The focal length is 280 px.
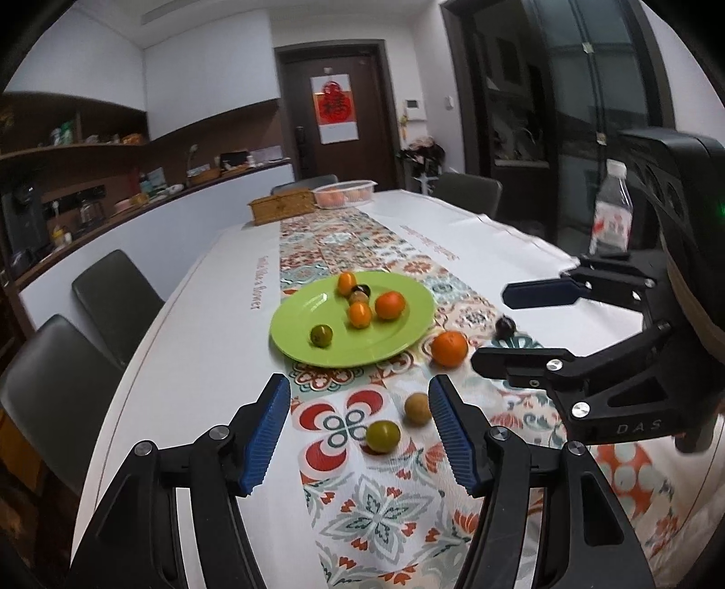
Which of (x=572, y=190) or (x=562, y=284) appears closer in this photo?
(x=562, y=284)

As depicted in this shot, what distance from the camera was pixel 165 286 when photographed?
1283 mm

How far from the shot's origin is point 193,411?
270 mm

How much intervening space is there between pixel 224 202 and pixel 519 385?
212.1 centimetres

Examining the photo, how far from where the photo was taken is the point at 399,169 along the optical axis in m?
2.285

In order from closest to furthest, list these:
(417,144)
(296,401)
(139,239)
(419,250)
(296,401) < (419,250) < (139,239) < (417,144)

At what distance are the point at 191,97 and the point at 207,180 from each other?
2.269 ft

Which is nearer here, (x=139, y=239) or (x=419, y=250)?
(x=419, y=250)

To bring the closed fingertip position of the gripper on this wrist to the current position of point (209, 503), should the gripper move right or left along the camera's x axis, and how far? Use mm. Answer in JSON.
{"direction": "left", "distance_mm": 37}

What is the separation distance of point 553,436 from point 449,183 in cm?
95.7

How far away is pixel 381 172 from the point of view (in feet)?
7.907

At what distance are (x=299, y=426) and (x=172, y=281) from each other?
1.577 metres

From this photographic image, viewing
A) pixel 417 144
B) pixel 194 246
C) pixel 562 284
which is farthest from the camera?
pixel 417 144

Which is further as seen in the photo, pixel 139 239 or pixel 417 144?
pixel 417 144

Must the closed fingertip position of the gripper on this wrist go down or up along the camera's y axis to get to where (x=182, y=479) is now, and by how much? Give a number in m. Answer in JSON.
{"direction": "down", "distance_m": 0.018}

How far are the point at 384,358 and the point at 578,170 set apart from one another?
1.656 meters

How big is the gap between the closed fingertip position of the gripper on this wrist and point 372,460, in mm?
120

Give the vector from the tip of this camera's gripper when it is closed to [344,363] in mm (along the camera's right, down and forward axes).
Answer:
(-15, 23, 155)

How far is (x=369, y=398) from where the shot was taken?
10.44 inches

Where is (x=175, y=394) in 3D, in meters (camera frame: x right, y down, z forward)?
(-0.241, 0.113, 0.295)

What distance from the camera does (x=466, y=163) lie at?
1776mm

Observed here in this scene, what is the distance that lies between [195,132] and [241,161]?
51.5 centimetres

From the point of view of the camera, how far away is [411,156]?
2048 millimetres

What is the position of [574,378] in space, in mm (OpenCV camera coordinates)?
(86, 28, 84)

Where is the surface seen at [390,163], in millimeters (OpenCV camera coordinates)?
(293, -1361, 2366)

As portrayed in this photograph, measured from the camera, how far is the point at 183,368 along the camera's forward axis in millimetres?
339

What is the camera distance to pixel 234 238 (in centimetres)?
92.8
